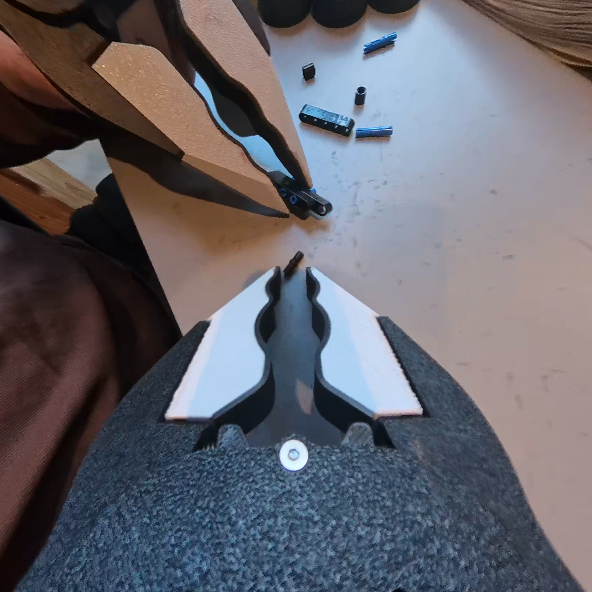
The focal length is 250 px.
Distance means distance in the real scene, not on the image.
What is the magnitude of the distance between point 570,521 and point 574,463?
0.083 feet

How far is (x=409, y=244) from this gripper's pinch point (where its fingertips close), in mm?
72

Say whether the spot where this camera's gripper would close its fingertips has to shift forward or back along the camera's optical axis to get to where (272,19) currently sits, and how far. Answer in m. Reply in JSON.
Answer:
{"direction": "forward", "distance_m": 0.045}

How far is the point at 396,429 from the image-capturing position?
61 millimetres

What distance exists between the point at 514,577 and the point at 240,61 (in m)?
0.18

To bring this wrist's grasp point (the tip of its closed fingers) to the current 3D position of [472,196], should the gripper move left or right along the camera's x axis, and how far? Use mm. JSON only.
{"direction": "right", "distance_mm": 111}

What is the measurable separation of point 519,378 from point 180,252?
0.21 m

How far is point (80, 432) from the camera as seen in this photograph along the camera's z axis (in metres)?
0.14

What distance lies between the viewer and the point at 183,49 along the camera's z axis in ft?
0.38

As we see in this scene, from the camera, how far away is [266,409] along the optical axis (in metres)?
0.07

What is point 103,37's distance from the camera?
9.7cm

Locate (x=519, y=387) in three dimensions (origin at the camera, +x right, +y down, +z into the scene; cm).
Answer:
(11.7, 4.8, 13.0)

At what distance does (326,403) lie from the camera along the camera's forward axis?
7.3cm

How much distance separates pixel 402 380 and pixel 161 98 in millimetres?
147

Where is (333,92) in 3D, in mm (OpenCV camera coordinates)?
(28, -150, 183)

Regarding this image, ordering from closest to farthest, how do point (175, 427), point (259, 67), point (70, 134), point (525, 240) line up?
point (175, 427) → point (259, 67) → point (525, 240) → point (70, 134)

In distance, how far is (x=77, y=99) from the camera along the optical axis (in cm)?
9.7

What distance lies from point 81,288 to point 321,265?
0.17 m

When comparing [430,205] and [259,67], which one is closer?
[259,67]

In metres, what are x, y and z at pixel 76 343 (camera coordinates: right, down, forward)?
(-0.138, 0.030, 0.156)

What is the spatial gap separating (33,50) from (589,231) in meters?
0.27

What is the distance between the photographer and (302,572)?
3.8 centimetres

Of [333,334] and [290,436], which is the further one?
[290,436]

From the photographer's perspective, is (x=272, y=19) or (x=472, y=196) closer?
(x=472, y=196)

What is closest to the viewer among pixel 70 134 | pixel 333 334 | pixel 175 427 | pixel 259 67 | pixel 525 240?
pixel 175 427

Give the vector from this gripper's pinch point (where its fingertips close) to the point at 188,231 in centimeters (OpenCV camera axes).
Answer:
(-7.3, -3.0, 1.8)

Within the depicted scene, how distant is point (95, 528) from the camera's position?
0.04m
